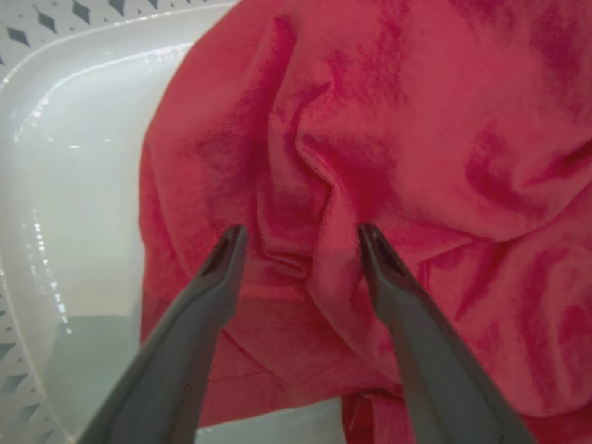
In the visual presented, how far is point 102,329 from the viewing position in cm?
12.5

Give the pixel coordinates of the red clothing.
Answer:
[412,123]

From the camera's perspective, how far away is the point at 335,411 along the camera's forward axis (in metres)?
0.14

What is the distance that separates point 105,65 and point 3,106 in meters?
0.04

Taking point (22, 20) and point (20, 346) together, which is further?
point (20, 346)

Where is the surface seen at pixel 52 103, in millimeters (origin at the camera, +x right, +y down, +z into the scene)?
(-92, -45, 114)

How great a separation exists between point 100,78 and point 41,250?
7.1cm

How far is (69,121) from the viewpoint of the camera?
0.384 ft

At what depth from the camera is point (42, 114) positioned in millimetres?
115

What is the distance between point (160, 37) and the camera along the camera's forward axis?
11.4cm

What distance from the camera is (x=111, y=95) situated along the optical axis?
11.8cm

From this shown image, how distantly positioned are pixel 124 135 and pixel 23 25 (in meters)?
0.04

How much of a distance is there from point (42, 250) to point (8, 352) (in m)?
0.04

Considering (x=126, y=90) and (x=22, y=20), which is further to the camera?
(x=126, y=90)

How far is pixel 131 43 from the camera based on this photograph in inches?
4.37

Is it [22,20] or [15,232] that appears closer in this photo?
[22,20]

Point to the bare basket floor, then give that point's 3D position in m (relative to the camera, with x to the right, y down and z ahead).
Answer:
(73, 185), at (-0.088, -0.014, 0.121)

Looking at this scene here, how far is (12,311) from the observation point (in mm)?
118

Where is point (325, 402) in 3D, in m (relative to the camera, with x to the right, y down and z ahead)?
(0.013, 0.082, 0.137)
